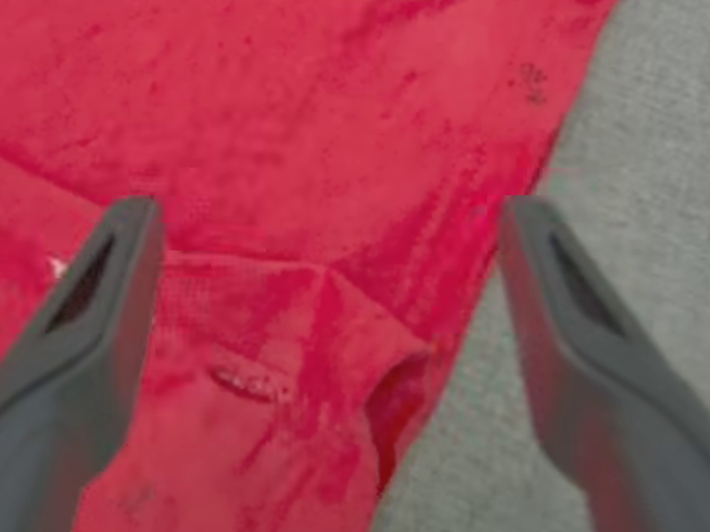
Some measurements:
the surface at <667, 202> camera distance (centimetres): 20.7
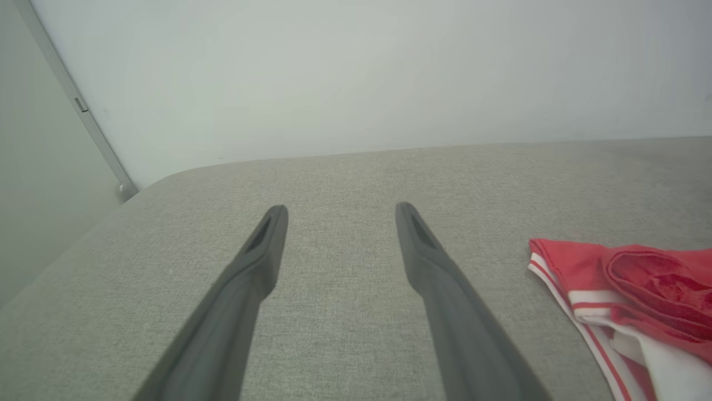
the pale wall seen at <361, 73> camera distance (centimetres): 55.1
